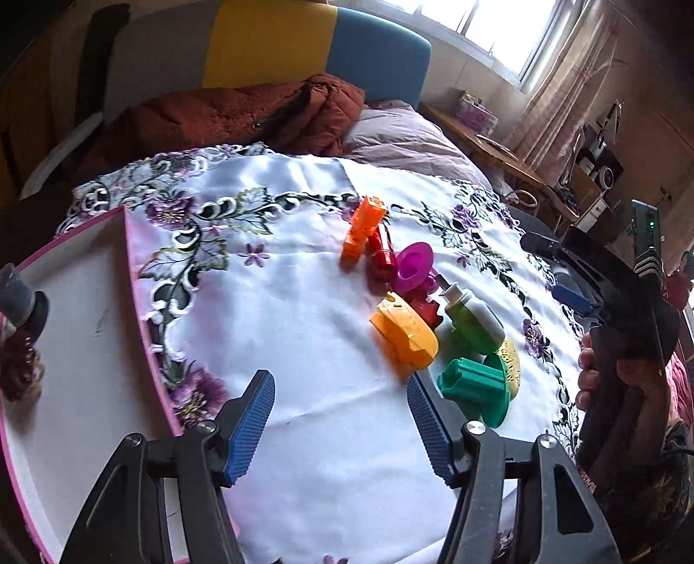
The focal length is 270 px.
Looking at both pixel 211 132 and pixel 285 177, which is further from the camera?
pixel 211 132

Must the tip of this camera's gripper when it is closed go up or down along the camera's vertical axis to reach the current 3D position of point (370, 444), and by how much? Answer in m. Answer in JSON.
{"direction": "down", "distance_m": 0.068}

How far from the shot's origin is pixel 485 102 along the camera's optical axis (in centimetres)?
100.6

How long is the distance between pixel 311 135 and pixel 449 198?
335mm

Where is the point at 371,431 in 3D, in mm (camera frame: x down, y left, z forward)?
(95, -22, 180)

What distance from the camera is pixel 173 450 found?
63mm

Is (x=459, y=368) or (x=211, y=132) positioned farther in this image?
(x=211, y=132)

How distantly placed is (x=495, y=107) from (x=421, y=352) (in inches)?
64.66

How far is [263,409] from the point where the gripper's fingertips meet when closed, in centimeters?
4.5

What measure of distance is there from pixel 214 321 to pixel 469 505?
20.2 cm

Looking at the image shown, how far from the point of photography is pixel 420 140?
0.543 m

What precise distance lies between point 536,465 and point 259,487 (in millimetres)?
157

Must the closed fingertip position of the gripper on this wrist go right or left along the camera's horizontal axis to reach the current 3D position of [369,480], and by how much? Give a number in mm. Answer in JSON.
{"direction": "right", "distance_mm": 20}

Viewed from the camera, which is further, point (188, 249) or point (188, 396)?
point (188, 249)

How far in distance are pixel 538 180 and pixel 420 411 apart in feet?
4.423

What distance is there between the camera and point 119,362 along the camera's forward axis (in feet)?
0.483

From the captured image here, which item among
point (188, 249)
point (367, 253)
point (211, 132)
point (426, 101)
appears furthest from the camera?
point (426, 101)

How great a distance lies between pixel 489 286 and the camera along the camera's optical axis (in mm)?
328

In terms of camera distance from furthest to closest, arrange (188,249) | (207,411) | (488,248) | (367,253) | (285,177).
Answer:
(488,248) → (285,177) → (367,253) → (188,249) → (207,411)

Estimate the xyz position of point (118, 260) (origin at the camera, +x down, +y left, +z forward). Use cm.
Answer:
(-4.2, 21.5, 18.9)

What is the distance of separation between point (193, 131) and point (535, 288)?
72.4 centimetres

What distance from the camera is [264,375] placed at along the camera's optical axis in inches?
4.27

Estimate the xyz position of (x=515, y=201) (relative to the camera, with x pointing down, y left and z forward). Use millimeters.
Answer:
(-475, -818, 991)

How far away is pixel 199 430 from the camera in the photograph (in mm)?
69

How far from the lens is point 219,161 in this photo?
1.032ft

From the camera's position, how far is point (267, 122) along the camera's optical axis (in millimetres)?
487

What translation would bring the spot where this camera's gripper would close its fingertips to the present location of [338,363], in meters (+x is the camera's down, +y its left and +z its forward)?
(0.012, 0.002, 0.075)
